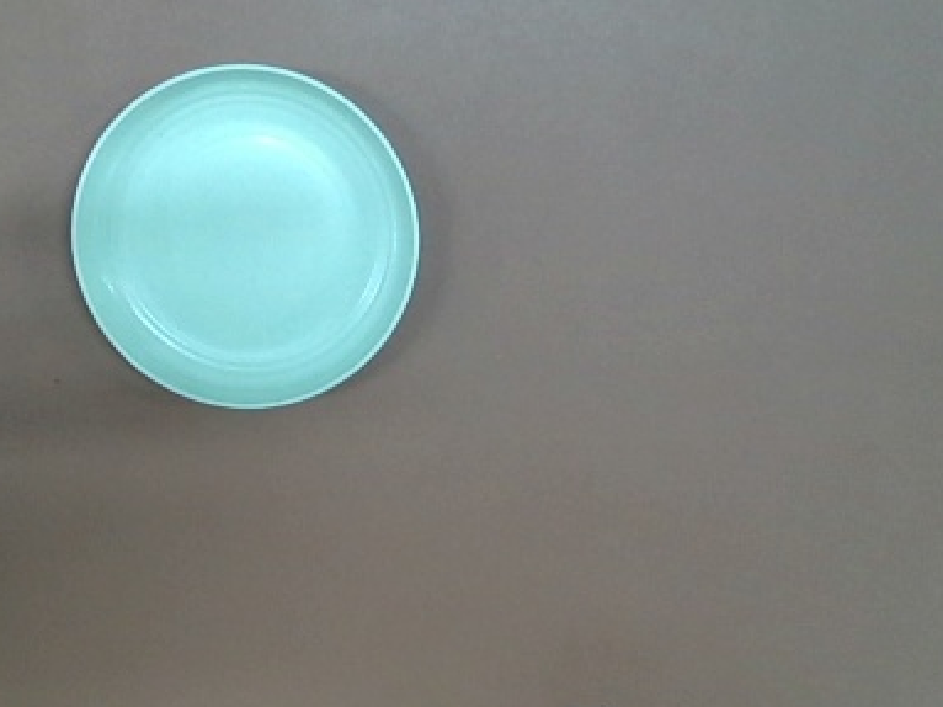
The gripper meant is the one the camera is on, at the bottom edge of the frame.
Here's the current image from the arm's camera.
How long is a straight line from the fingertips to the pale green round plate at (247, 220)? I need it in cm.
around 42.8 centimetres

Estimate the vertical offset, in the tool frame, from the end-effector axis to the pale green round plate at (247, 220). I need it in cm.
up by 9.2 centimetres

